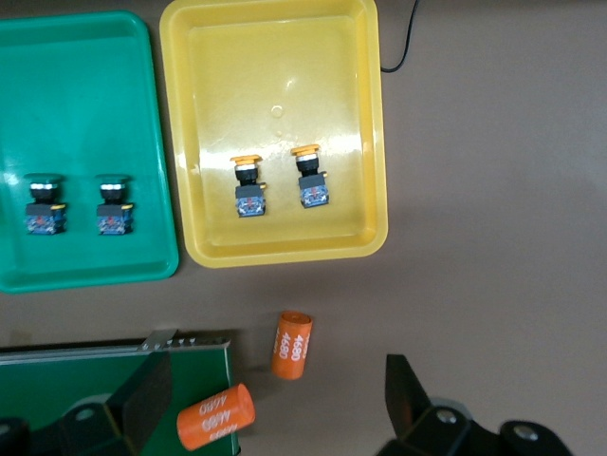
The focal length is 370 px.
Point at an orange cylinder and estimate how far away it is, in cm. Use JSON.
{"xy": [229, 410], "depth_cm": 44.6}
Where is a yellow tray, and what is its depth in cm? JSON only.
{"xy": [270, 76], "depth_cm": 47.6}
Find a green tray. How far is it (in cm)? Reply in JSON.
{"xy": [79, 104], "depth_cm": 47.9}
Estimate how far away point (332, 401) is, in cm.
53.8
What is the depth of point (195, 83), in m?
0.475
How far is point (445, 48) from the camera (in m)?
0.478
